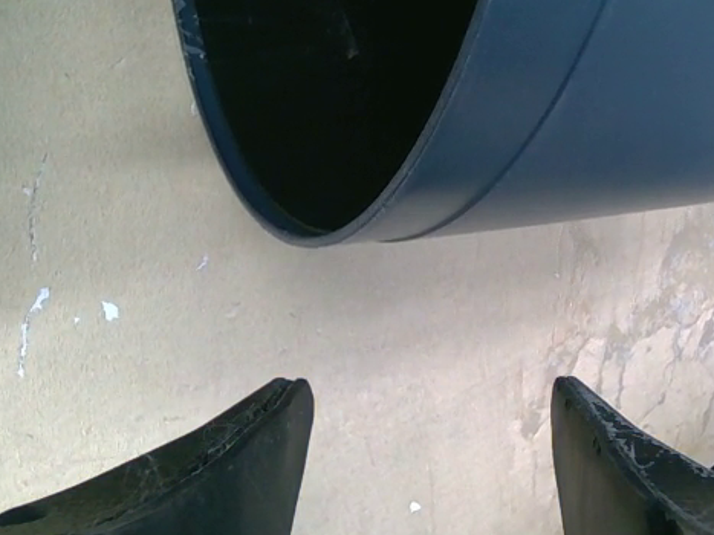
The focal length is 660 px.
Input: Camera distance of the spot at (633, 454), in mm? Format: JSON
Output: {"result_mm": 90}
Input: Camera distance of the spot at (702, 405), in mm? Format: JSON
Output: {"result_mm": 422}
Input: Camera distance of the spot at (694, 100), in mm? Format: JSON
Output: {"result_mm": 129}
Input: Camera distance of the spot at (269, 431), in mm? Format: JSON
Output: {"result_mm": 116}
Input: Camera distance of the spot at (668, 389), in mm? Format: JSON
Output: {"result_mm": 404}
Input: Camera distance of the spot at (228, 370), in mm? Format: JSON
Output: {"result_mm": 274}
